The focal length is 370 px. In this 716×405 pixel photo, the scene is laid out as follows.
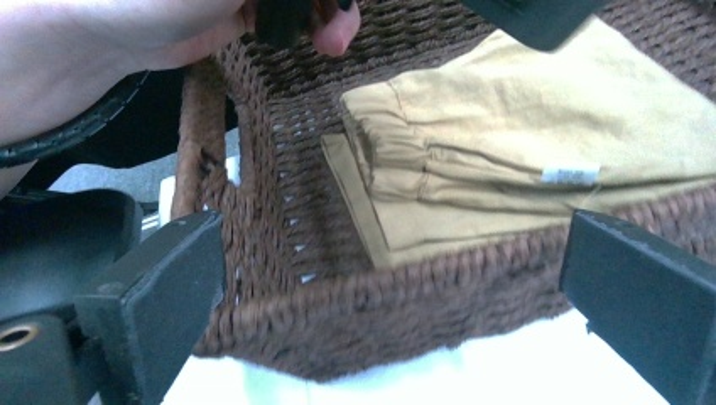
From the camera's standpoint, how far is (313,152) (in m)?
0.295

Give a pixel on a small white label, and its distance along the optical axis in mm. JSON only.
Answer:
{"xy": [568, 174], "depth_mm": 192}

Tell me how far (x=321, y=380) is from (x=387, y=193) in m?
0.116

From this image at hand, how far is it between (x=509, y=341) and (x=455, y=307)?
7.4cm

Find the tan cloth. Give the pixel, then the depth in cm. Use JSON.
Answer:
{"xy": [522, 159], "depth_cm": 21.9}

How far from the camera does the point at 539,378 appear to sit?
18.3 cm

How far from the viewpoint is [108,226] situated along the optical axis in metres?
0.235

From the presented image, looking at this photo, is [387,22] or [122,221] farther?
[387,22]

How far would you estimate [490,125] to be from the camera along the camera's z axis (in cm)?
25.4

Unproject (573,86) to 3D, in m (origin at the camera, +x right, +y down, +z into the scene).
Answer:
(0.144, -0.077, 0.243)

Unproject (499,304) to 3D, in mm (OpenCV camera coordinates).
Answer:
(60, 43, 154)

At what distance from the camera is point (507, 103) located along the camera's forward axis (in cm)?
25.1

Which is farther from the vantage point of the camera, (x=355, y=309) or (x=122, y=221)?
(x=122, y=221)

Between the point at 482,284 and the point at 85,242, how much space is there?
237mm

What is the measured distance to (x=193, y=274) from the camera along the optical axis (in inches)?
2.97

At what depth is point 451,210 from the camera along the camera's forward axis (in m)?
0.227

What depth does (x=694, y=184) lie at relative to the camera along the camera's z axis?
0.622 feet

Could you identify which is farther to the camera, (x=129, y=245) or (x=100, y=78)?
(x=129, y=245)

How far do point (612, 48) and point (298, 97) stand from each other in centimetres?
24.9
